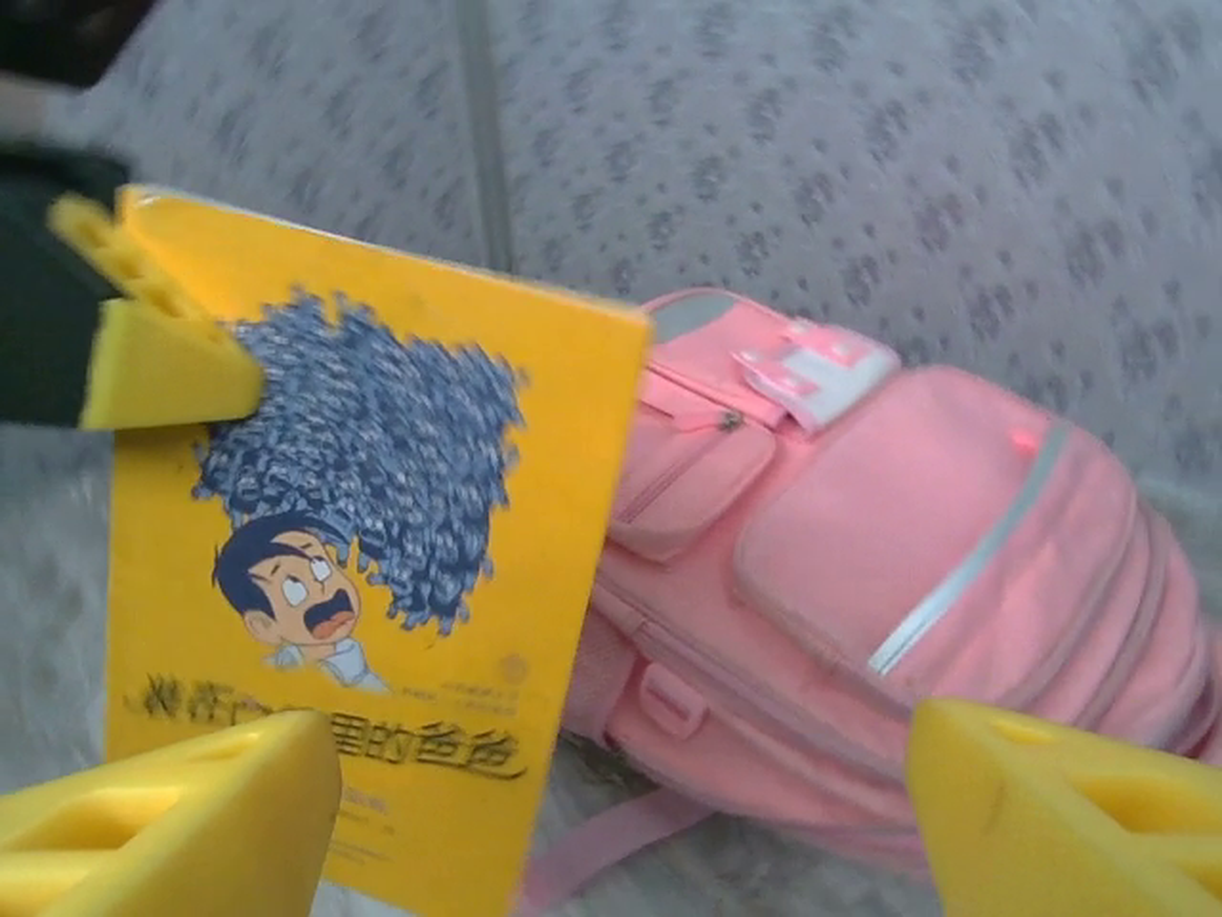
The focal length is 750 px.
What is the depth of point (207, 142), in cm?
68.1
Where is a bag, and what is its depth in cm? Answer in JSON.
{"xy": [850, 535], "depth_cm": 37.2}
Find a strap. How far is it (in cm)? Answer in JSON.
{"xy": [655, 816], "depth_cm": 37.7}
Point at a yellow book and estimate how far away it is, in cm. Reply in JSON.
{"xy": [367, 553], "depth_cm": 20.6}
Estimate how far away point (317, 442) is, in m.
0.20
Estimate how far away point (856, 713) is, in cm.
33.3
